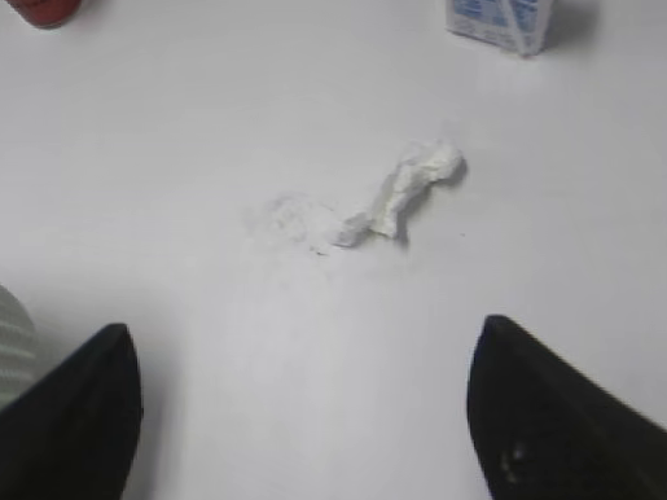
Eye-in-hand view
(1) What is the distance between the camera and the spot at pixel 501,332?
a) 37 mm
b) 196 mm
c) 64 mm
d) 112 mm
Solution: d
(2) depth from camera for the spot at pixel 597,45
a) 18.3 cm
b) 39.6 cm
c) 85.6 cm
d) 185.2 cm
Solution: b
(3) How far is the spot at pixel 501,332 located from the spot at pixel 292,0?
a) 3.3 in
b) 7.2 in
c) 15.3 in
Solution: c
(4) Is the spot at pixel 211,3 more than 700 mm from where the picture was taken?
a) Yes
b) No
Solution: b
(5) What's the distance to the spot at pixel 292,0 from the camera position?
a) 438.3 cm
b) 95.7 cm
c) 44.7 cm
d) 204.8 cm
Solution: c
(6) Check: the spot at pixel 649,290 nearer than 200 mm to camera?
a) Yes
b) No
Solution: b
